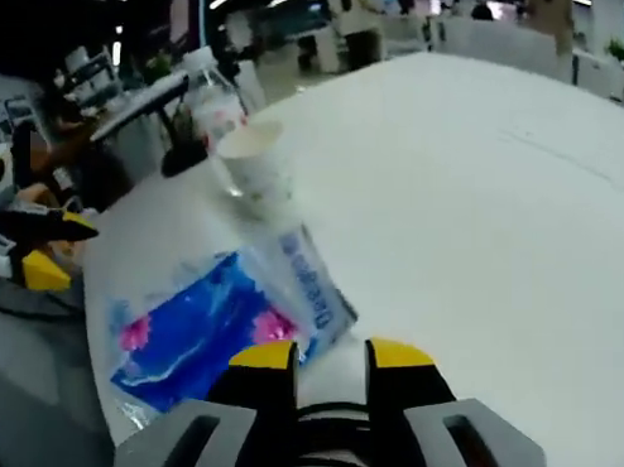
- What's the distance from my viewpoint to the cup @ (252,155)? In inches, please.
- I'd say 8.1 in.
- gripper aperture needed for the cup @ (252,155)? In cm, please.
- About 5.2 cm.
